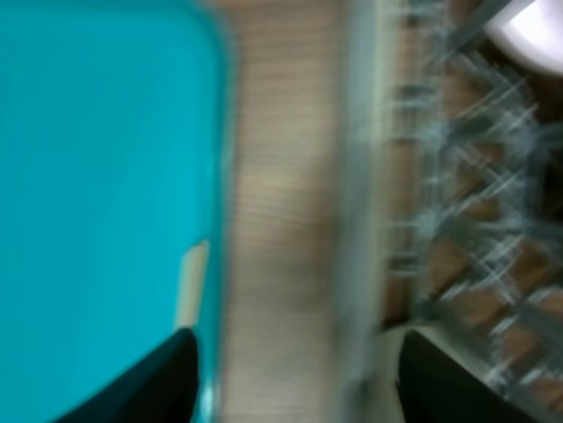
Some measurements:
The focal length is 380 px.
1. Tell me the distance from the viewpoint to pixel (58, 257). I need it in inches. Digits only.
10.6
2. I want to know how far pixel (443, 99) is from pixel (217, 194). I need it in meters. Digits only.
0.151
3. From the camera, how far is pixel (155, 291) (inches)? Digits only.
10.4
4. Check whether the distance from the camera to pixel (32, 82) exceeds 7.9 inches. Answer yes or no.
yes
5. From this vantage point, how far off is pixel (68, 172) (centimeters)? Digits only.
26.0
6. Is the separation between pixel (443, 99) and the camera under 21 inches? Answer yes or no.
yes
